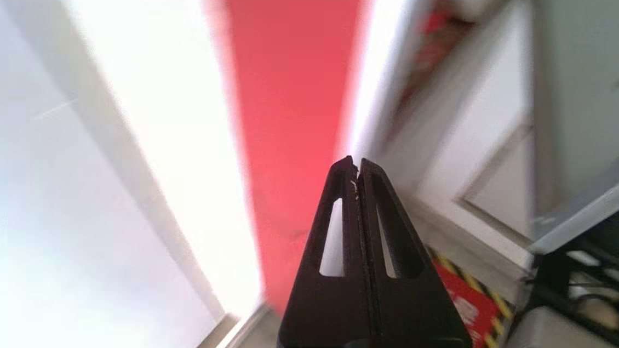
Prompt: Tell me the depth offset from pixel <16, 52> to pixel <161, 39>.
Response: 54 mm

Prompt: Tell me the depth offset from pixel <73, 4> to pixel <234, 344>.
Response: 695 mm

Prompt: Tell me the depth offset from pixel <103, 170> to pixel <215, 135>.
Response: 66 mm

Prompt: Pixel <73, 4> from pixel <80, 3>, distance?
Response: 5 mm

Prompt: How far into the scene is pixel <80, 3>, counting from the camera?
Response: 279 mm

Prompt: What's the 3D distance pixel <16, 52> to pixel <103, 170>?
Response: 139 mm

Prompt: Please estimate how far pixel <161, 39> lies from pixel <215, 135>.
Response: 142 mm

